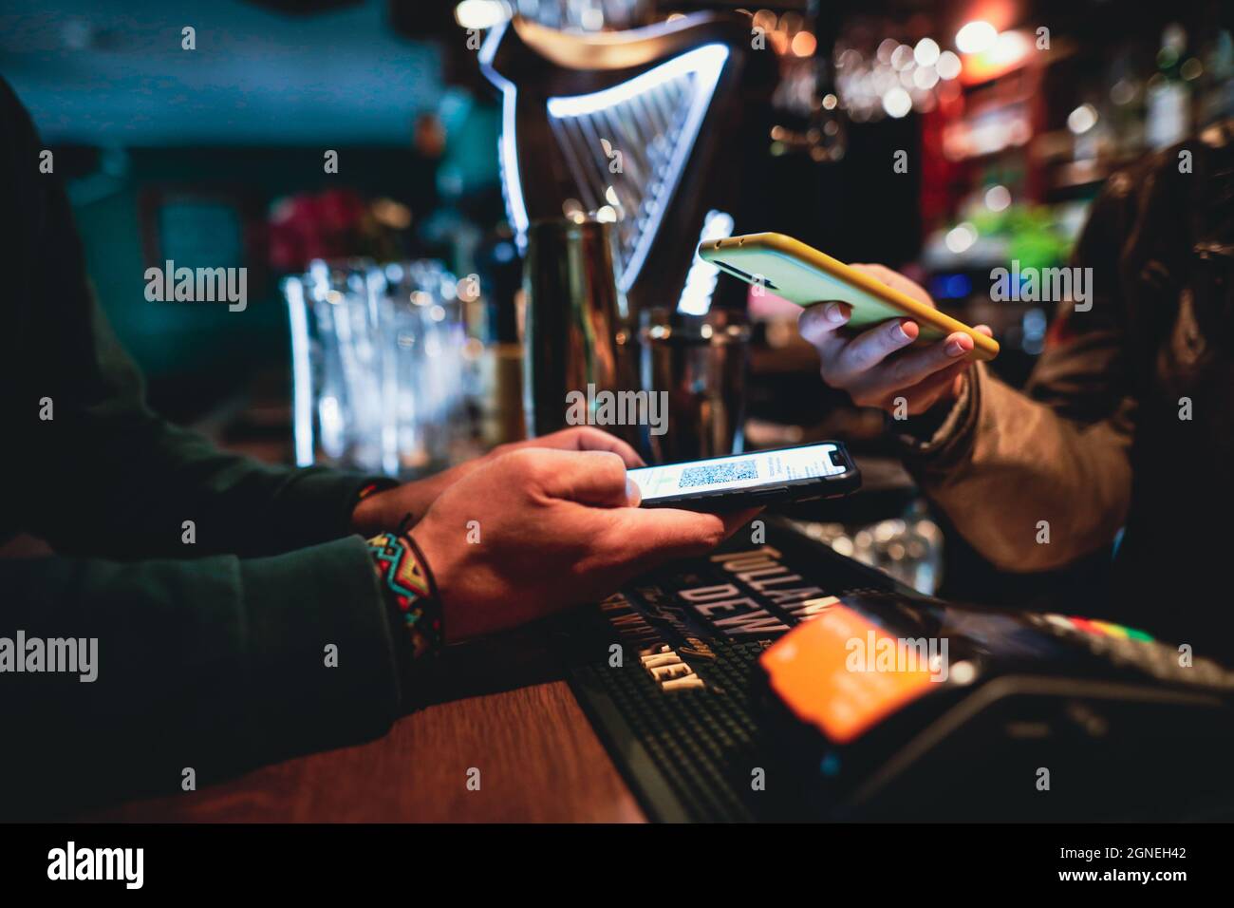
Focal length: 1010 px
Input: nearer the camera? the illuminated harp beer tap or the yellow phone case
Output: The yellow phone case
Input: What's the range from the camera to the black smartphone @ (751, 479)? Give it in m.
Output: 0.485 m
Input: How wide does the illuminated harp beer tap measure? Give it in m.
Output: 0.208 m
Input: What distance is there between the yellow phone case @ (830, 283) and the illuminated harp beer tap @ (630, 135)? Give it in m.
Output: 0.355 m
